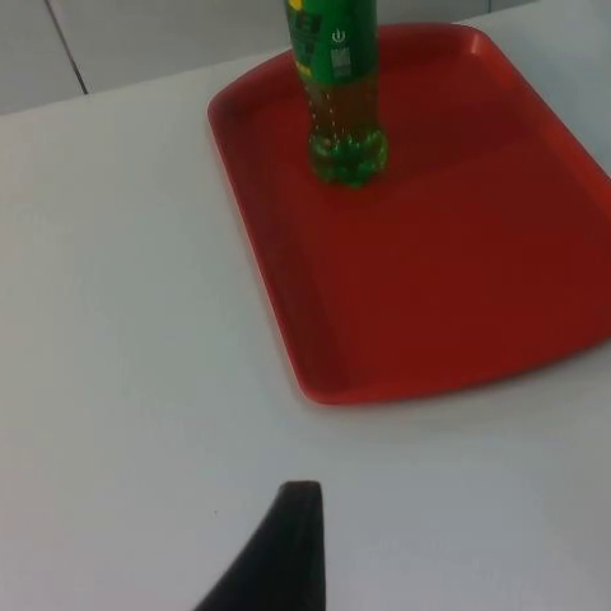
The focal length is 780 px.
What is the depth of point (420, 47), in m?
0.688
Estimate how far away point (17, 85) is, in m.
0.689
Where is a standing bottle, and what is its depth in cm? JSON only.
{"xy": [341, 89], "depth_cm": 52.7}
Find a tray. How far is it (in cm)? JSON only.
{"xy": [504, 307], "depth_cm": 50.8}
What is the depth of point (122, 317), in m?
0.538
